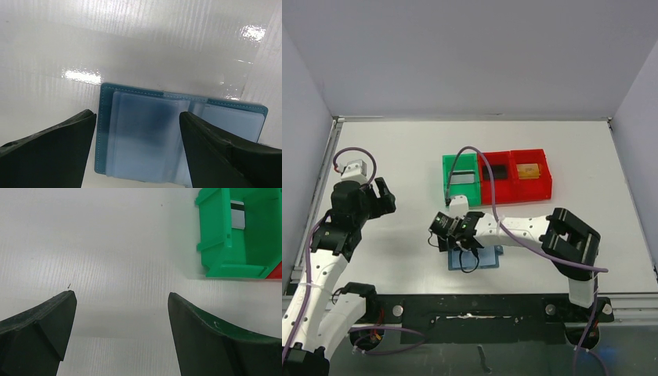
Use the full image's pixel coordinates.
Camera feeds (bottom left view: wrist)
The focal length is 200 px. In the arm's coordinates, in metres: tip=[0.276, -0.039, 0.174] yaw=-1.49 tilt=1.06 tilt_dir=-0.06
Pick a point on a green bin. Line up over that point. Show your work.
Green bin: at (213, 236)
Where the gripper would land: (100, 298)
Error right in the image ≈ 0.176 m
Error up in the image ≈ 0.101 m
Image right, in the arm's axes = (cos(yaw), sin(yaw)) = (cos(-1.49), sin(-1.49)) = (0.081, -0.997)
Image up, in the arm's axes = (-sin(yaw), cos(yaw)) = (0.997, 0.081)
Move = error right × image right + error up × image up = 0.176 × (0.081, -0.997) + 0.101 × (0.997, 0.081) = (0.115, -0.167) m
New position = tip + move = (0.276, -0.039) + (0.115, -0.167) = (0.391, -0.206) m
Length of the move = √(0.115² + (-0.167)²) = 0.203 m
Already lined up (within 0.02 m)? 0.203 ≥ 0.02, so no
